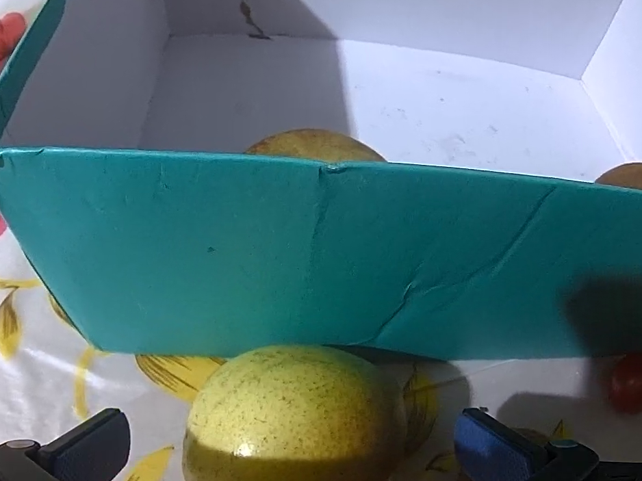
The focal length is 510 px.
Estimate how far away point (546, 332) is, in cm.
16.8
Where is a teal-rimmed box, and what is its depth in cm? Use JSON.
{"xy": [502, 51], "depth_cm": 28.3}
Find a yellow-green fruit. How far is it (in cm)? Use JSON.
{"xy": [293, 434], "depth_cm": 11.9}
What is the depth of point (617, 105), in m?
0.261
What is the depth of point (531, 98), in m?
0.276
